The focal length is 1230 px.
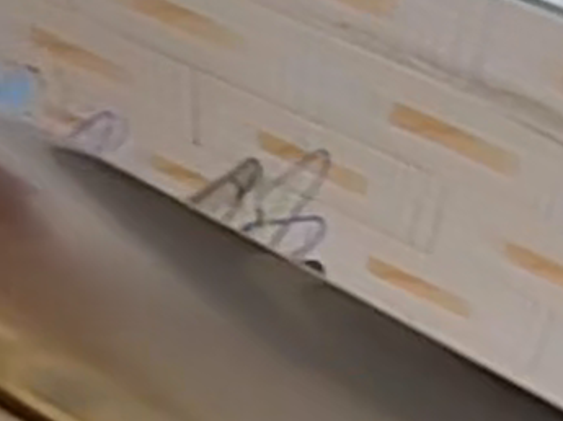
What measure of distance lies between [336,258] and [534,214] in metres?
0.206

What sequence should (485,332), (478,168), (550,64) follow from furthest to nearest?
(485,332) → (478,168) → (550,64)

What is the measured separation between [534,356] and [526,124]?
291mm

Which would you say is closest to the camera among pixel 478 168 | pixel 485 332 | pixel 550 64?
pixel 550 64

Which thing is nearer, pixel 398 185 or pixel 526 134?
pixel 526 134

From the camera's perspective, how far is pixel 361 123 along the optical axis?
108.4 centimetres

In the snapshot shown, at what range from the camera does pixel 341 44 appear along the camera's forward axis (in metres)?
1.023

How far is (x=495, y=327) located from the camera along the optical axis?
3.901ft

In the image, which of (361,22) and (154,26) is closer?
(361,22)

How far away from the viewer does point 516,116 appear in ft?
3.248

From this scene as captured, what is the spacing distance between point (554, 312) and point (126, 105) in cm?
46.5

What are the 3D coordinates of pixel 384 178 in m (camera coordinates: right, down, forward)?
(0.094, -0.029, 1.127)

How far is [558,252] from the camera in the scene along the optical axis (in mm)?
1091

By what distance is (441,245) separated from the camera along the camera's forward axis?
1.153 m

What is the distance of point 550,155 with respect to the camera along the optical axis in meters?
1.010

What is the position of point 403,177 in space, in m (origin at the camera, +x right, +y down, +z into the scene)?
(0.111, -0.030, 1.114)

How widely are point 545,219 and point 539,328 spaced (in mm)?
147

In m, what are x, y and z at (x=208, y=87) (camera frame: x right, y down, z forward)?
(-0.070, -0.118, 1.179)

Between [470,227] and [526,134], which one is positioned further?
[470,227]

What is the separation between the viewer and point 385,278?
1.208 m

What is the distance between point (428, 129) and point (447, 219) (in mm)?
111

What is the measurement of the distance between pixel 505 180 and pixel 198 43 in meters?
0.308

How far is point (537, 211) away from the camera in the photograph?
3.498 ft
